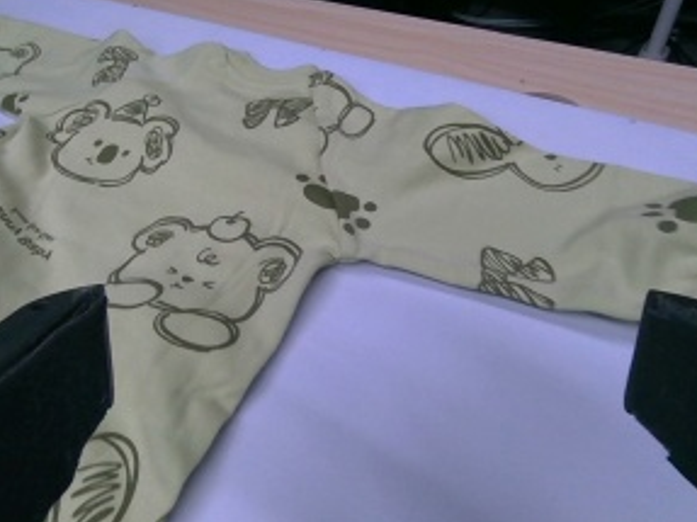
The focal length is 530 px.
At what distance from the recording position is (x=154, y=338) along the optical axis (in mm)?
210

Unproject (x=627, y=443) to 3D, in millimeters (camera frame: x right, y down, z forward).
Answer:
(94, 62, 183)

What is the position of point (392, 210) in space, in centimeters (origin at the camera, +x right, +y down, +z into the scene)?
(2.1, -2.5, 26.0)

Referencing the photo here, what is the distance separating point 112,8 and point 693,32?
1.610 m

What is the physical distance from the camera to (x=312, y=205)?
256 millimetres

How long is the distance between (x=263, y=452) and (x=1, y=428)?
14.4 cm

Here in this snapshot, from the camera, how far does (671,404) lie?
82 millimetres

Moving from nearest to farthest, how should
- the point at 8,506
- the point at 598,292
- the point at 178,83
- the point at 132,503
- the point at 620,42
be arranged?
the point at 8,506
the point at 132,503
the point at 598,292
the point at 178,83
the point at 620,42

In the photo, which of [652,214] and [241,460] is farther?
[652,214]

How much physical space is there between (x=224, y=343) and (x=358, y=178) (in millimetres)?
111

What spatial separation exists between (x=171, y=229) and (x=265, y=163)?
0.060m

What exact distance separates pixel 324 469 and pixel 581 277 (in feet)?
0.423

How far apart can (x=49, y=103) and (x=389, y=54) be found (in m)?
0.243

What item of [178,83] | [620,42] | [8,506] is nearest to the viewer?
[8,506]

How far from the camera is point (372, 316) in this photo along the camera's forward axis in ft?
0.738

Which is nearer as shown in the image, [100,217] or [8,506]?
[8,506]

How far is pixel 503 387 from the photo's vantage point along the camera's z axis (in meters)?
0.200

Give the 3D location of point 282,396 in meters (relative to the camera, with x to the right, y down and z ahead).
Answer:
(-0.026, 0.053, 0.205)

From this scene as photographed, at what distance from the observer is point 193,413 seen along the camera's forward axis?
19.6 centimetres

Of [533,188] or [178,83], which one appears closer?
[533,188]

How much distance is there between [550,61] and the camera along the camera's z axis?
1.208 ft

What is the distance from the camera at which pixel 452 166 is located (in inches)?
10.61

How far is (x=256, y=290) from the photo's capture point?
23.0 centimetres
